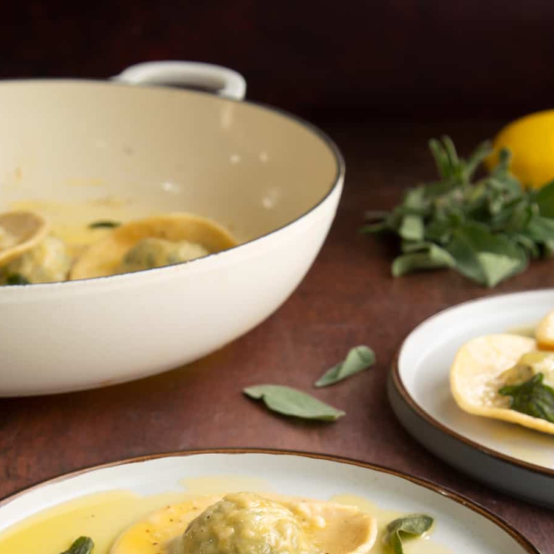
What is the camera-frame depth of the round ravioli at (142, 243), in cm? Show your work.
Edge pixels: (70, 270), (234, 241)
Real span across the line of sight: about 8.2 cm
Span in the image = sqrt((234 - 70)^2 + (270 - 241)^2) = 167 px
Focal length: about 1970 px
Distance = focal length * real span / span in the image = 1970 * 8.2 / 167 = 96.7 cm
